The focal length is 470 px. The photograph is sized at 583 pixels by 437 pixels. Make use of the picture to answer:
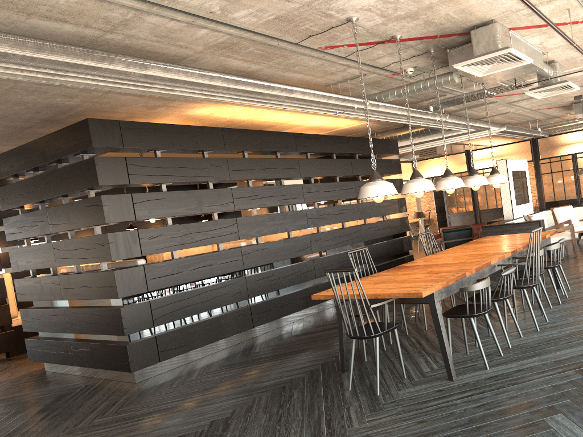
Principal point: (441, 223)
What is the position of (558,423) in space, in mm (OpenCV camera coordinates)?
(720, 1232, 2911)

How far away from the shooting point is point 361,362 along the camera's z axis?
4.59 meters

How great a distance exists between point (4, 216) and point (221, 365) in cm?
671

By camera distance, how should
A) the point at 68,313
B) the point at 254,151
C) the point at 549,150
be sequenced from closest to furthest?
1. the point at 68,313
2. the point at 254,151
3. the point at 549,150

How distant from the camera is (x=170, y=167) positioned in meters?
5.39

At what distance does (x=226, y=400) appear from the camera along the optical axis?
408 cm

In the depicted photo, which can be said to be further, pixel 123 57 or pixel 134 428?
pixel 134 428

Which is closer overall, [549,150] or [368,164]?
[368,164]

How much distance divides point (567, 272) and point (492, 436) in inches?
203

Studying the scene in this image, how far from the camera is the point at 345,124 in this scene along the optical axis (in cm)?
893

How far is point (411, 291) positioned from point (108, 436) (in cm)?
259

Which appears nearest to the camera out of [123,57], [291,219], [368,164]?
[123,57]

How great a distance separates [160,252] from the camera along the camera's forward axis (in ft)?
17.1

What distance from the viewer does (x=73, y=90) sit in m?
4.91

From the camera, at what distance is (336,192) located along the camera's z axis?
7757mm

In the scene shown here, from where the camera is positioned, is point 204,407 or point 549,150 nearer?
point 204,407

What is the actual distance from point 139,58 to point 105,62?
25 cm

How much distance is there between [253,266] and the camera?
20.4 ft

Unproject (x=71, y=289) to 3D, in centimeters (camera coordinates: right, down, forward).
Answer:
(-412, 74, 527)

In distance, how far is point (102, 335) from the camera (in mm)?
5158

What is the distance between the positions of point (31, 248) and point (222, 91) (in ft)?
11.6

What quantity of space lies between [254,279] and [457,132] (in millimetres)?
4968

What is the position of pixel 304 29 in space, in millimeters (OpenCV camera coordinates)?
(-1207, -1699, 4159)
